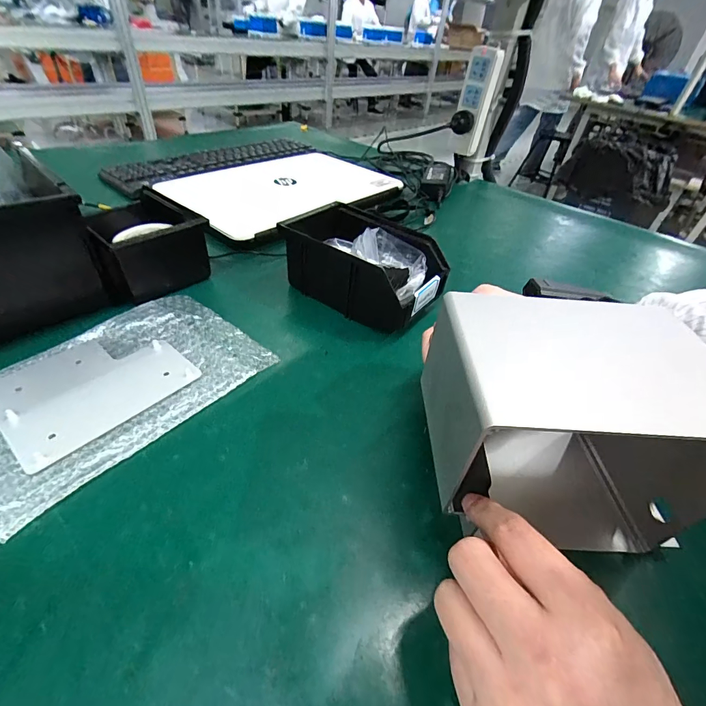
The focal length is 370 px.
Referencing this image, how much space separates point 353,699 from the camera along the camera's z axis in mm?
188

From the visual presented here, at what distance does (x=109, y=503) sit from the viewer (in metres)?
0.243

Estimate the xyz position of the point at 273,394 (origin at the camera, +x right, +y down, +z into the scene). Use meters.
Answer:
(-0.070, 0.036, 0.321)

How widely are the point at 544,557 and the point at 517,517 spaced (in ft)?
0.071

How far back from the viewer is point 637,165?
6.958 ft

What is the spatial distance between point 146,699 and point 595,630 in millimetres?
206

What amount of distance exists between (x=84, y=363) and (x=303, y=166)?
0.546 metres

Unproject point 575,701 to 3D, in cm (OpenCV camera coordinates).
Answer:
(7.5, 11.7, 12.6)

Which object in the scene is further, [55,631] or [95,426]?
[95,426]

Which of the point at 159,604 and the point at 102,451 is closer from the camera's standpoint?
the point at 159,604

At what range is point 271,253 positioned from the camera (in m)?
0.482

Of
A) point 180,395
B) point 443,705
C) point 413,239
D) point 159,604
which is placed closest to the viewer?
point 443,705

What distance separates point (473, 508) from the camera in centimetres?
19.9

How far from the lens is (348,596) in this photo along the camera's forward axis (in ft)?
0.721

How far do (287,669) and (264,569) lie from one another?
0.163ft

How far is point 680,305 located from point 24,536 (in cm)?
51.4

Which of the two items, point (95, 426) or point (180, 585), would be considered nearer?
point (180, 585)

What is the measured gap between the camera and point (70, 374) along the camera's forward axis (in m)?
0.318

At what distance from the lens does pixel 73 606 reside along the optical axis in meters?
0.206

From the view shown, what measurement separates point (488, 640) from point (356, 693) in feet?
0.300

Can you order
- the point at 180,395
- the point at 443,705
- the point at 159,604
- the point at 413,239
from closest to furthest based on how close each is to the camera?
the point at 443,705 < the point at 159,604 < the point at 180,395 < the point at 413,239

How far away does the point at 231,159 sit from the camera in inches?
27.92

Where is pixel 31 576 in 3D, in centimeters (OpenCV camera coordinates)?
(-18.6, 12.9, 21.3)
